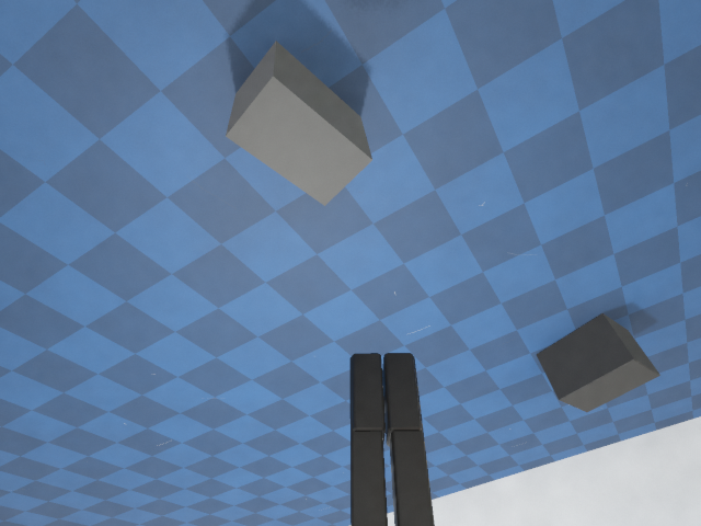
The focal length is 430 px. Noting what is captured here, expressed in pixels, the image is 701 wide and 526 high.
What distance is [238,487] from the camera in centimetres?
52.7

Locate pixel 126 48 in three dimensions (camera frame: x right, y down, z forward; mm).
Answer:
(-98, -94, 188)

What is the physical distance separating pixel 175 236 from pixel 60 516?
0.50 metres

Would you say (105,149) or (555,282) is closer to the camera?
(105,149)

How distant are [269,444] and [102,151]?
13.74 inches

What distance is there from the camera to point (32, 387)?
34.8cm

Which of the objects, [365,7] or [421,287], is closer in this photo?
[365,7]

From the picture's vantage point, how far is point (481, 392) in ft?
1.41

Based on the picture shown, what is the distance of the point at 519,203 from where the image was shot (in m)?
0.27

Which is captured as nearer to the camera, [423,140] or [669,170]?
[423,140]

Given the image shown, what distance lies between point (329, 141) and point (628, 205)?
8.45 inches

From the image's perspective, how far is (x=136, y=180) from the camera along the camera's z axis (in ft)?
0.76

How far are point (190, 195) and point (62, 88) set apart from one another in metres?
0.07

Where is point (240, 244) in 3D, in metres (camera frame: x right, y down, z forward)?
(-0.069, -0.011, 0.269)

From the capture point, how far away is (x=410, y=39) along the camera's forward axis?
0.20 m

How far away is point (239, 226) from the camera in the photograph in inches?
10.21

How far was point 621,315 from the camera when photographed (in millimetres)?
362

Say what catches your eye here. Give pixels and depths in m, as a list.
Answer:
- block (298, 126): 0.174 m
- box (596, 364): 0.343 m
